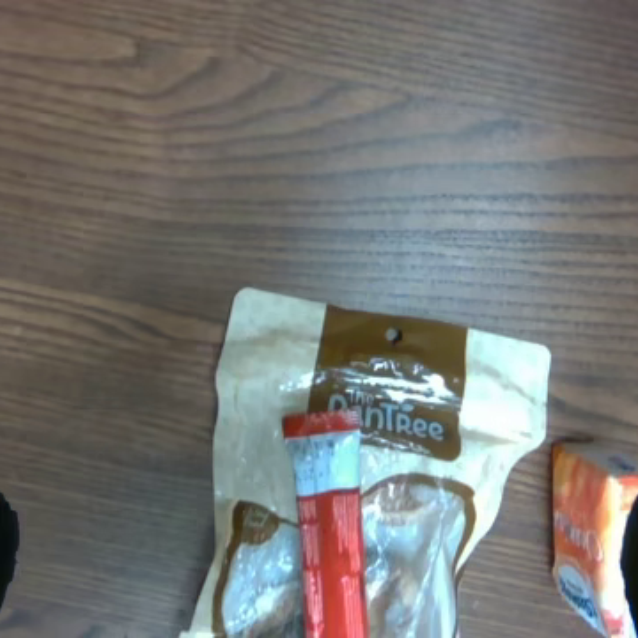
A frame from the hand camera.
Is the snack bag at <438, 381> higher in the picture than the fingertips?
Yes.
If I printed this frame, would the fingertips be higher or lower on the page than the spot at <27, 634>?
Higher.
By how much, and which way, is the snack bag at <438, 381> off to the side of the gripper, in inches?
2.3 inches right.
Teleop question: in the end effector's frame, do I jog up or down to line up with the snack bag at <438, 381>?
Down.
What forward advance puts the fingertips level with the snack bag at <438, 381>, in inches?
About 6.1 inches.
